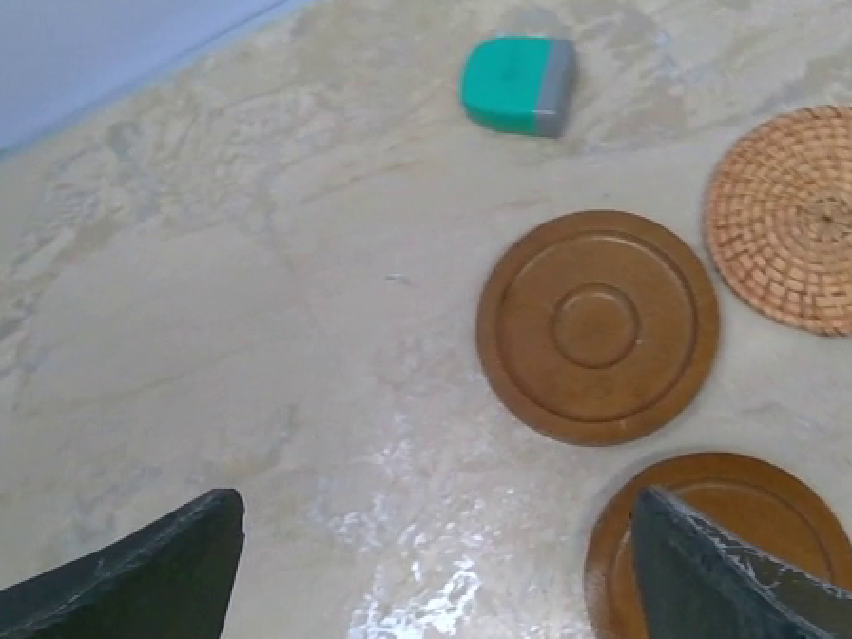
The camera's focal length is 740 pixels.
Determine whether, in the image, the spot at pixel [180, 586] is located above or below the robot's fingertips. below
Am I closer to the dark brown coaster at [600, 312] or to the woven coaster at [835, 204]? dark brown coaster
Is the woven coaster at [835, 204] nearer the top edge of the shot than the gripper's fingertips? yes
